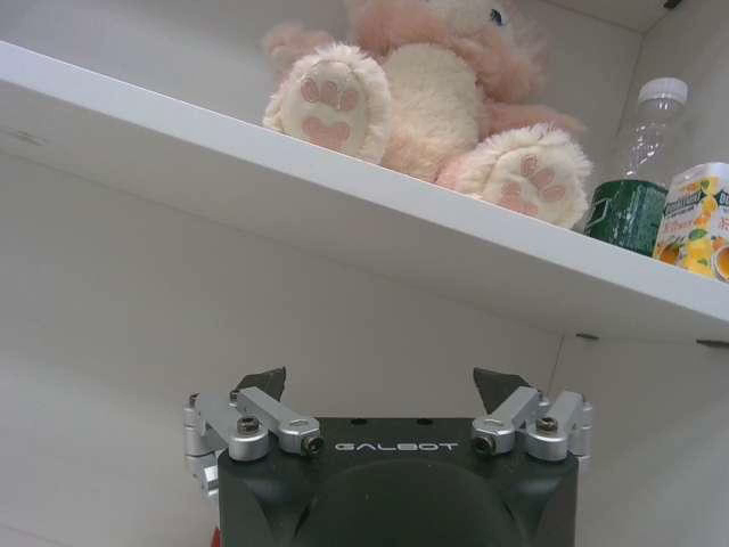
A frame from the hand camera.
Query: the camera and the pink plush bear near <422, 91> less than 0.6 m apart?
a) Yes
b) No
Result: a
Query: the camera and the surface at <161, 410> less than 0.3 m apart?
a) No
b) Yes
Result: a
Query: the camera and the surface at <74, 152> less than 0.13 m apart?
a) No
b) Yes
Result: a
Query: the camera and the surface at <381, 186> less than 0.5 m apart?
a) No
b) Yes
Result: b
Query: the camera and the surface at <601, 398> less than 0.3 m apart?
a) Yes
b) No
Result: b
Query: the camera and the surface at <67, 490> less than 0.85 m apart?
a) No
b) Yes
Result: b
